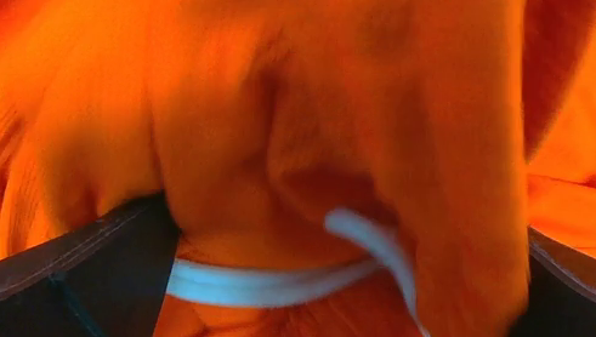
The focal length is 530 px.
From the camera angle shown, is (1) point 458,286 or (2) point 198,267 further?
(2) point 198,267

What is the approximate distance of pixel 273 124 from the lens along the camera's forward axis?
132mm

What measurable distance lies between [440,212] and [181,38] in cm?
7.2

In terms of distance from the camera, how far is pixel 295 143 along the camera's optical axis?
0.132 m

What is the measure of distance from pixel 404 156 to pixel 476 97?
0.021 meters

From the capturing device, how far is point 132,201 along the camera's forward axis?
13.6 cm

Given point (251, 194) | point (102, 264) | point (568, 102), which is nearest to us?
point (102, 264)

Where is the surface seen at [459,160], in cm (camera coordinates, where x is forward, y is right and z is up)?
(11.0, 3.5, 0.2)

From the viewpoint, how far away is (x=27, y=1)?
0.135 meters

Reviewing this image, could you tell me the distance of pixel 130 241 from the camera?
12.0 cm

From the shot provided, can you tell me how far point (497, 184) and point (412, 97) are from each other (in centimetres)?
2.6

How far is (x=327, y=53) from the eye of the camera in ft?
0.405

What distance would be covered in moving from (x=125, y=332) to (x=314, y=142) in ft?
0.199

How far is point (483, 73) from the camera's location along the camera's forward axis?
10.7cm

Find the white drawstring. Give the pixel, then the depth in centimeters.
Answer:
(273, 280), 14.9 centimeters

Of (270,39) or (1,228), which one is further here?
(1,228)

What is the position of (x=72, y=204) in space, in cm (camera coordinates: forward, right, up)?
(13.9, -5.8, -0.9)

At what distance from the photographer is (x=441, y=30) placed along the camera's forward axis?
110 millimetres
